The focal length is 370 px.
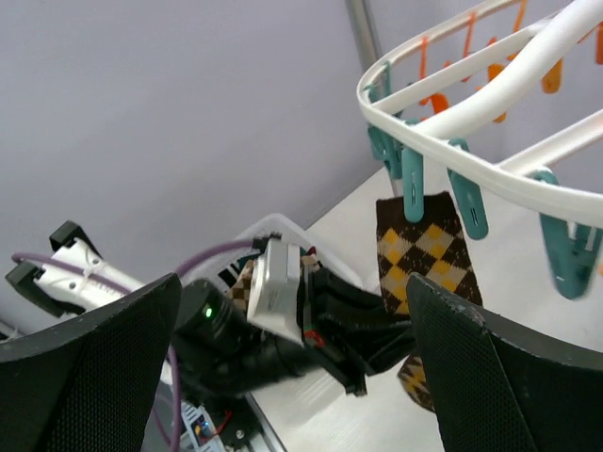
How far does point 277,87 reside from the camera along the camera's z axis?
0.830 metres

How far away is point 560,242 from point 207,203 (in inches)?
28.89

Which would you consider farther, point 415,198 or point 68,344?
point 415,198

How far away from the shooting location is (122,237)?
77.7cm

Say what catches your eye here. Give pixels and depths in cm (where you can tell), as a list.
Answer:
- sock (419, 250): 29.4 cm
- hanger (471, 104)

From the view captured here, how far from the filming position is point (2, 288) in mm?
678

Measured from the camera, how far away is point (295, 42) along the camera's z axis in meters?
0.810

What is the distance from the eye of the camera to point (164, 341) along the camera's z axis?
131 millimetres

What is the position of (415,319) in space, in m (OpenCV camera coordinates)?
(0.043, 0.034, 0.139)

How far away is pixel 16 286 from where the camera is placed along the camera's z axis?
0.398 metres

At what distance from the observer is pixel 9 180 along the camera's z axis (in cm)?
62.9

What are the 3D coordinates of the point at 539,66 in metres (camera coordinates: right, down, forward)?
(0.168, -0.115, 0.258)

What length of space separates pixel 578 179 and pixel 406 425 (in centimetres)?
57.1

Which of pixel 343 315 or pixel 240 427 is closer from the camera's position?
pixel 343 315

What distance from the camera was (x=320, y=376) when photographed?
656 mm

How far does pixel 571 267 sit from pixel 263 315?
20.8cm

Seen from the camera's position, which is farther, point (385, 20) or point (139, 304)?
point (385, 20)

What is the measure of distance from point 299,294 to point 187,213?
1.997 feet
